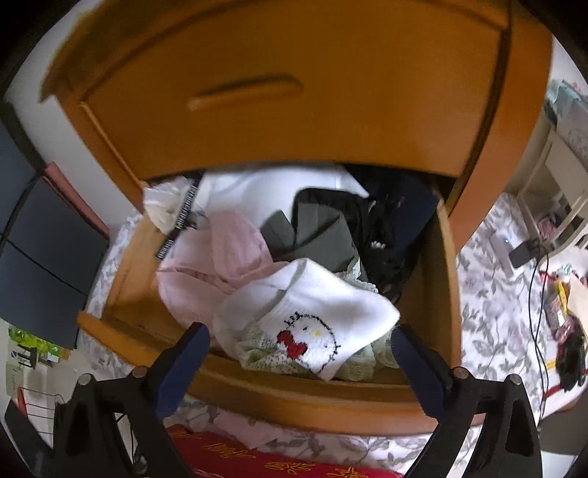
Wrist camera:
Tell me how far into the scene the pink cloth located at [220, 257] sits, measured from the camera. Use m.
Roughly 0.182 m from the viewpoint.
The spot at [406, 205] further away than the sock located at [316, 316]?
yep
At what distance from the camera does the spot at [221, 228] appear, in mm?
The camera is 186 mm from the spot at [221, 228].
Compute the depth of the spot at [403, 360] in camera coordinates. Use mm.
I'd estimate 93 mm.
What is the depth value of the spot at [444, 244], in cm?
It's 17.3 cm away.
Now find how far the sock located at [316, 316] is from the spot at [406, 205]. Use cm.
roughly 14.2 cm
